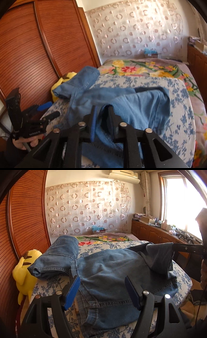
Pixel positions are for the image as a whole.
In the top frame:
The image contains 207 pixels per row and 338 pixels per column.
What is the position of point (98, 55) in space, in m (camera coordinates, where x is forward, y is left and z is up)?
(2.394, 0.139, 0.851)

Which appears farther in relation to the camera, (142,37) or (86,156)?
(142,37)

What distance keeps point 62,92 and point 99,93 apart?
0.218m

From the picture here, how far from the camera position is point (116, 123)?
3.18 inches

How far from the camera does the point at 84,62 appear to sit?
48.56 inches

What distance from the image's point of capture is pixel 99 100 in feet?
1.004

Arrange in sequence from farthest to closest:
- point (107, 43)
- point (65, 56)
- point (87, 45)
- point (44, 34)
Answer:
point (107, 43)
point (87, 45)
point (65, 56)
point (44, 34)

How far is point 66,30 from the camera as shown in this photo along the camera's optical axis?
868mm

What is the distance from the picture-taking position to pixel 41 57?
696 mm

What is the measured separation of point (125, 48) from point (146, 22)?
0.876 meters

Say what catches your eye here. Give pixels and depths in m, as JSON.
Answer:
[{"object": "wide wardrobe doors", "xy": [36, 50], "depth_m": 0.621}]

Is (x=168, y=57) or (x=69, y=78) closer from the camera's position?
(x=69, y=78)

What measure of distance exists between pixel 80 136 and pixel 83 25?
1.459 m

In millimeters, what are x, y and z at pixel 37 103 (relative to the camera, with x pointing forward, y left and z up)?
(677, 704, -199)

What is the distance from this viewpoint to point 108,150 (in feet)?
0.528

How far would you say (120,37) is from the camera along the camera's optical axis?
178.7 centimetres

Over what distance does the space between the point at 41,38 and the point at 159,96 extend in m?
1.100

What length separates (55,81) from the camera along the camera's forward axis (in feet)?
2.869
